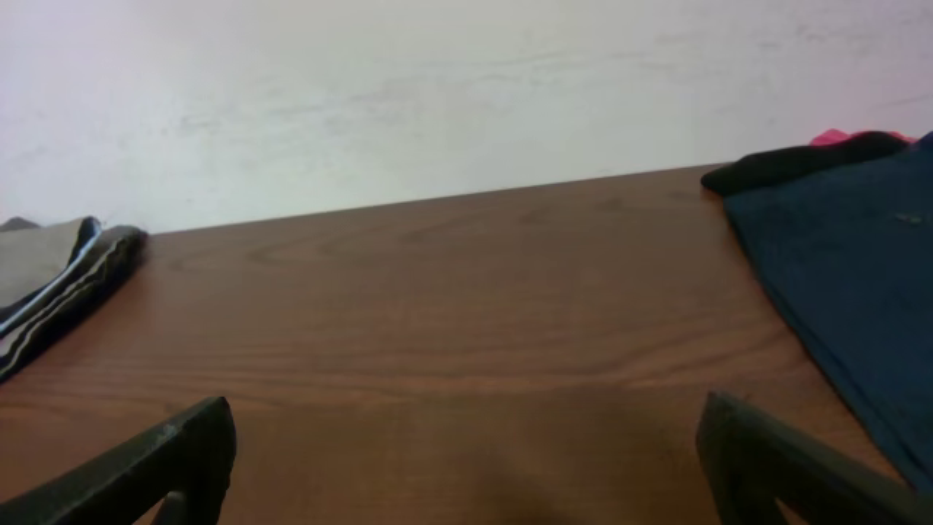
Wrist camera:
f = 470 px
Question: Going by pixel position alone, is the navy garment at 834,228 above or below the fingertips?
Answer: above

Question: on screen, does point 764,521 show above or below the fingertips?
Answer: below

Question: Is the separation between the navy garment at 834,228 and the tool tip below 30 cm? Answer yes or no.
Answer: no

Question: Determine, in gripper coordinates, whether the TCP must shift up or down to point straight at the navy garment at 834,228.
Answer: down

